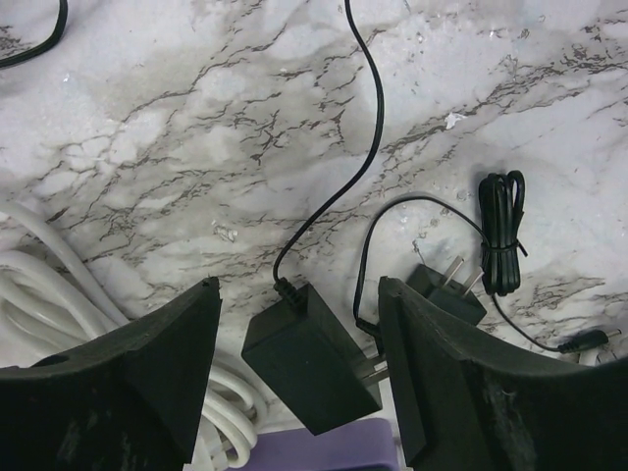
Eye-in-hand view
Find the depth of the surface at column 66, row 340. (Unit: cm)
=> 20.1
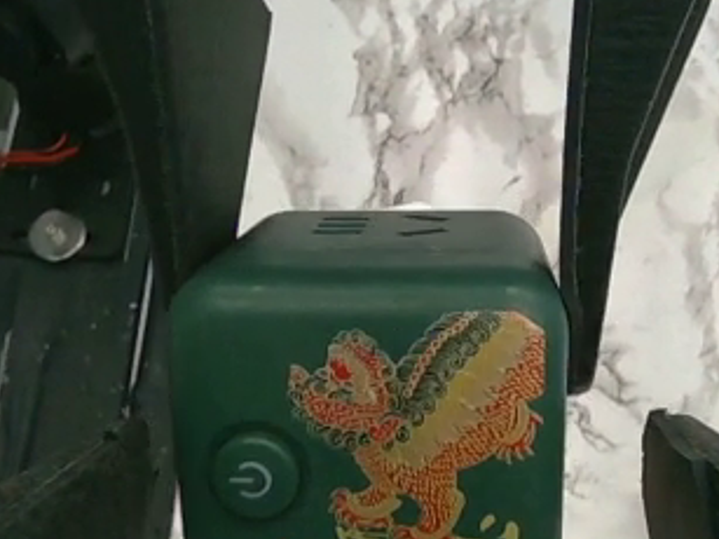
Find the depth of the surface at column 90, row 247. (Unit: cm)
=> 50.6
